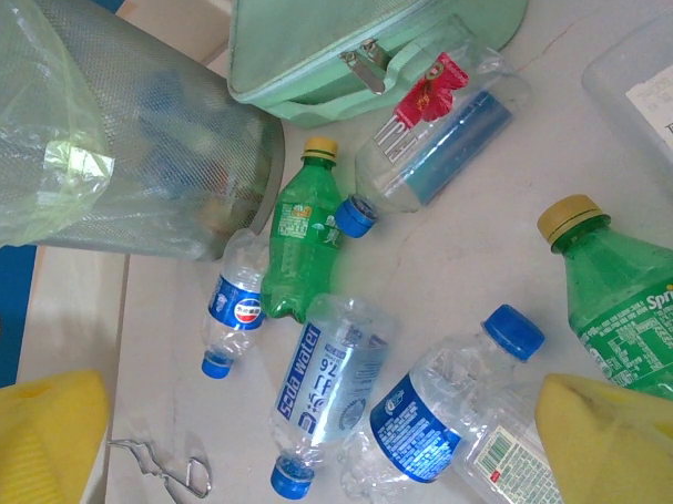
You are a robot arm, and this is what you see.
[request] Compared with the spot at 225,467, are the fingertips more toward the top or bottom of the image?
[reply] The fingertips are nearer the top of the image than the spot at 225,467.
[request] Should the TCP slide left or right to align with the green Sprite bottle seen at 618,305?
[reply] Right!
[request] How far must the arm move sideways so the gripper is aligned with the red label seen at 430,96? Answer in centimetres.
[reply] Best guess: 7.2 cm right.
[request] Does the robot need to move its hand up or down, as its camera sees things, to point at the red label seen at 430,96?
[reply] In the picture, up.
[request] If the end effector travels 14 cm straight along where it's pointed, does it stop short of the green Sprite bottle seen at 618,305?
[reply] no
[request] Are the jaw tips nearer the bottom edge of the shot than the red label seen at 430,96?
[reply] Yes.
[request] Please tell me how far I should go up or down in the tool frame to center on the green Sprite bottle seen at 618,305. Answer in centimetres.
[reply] Go 3.9 cm down.
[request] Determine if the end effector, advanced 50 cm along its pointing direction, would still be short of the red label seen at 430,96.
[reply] no
